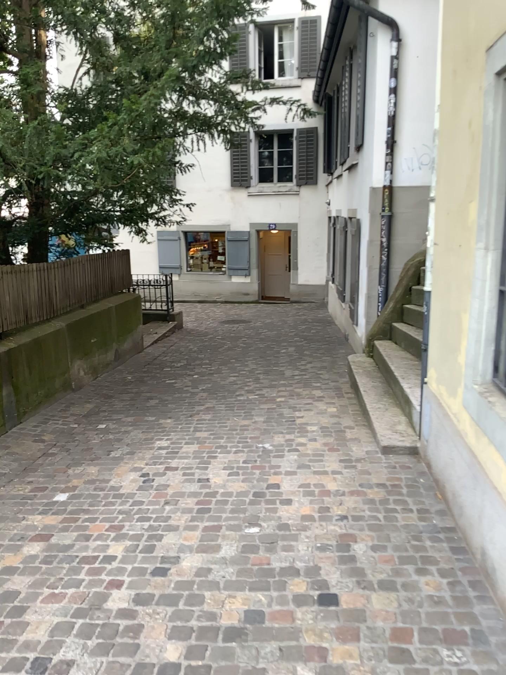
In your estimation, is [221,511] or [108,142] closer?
[221,511]

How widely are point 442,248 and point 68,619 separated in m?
2.68

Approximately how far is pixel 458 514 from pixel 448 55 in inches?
99.1

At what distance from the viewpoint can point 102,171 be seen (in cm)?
453

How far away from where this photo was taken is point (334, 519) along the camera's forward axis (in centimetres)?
308

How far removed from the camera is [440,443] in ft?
10.7

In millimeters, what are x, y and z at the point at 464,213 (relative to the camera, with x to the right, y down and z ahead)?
(1095, -602, 2904)

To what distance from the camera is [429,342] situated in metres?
3.49

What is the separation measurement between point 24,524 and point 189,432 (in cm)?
168

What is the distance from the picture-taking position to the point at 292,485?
3553 millimetres

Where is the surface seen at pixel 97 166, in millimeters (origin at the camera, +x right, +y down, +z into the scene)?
(-1217, -1292, 4430)

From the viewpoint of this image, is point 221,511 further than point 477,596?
Yes

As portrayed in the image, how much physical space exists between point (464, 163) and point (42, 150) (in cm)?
289

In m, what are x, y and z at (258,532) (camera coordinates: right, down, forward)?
(0.03, 1.08, 2.99)

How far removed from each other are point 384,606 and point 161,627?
923mm

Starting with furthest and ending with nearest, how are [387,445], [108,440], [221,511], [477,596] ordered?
[108,440], [387,445], [221,511], [477,596]

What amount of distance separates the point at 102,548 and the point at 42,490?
3.18 feet

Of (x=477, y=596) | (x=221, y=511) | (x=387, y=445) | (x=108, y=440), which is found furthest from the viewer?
(x=108, y=440)

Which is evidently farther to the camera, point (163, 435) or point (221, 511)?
point (163, 435)

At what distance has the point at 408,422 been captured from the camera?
4469 millimetres

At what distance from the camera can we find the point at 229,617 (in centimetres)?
233

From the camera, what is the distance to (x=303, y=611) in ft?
7.62

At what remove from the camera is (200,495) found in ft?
11.4
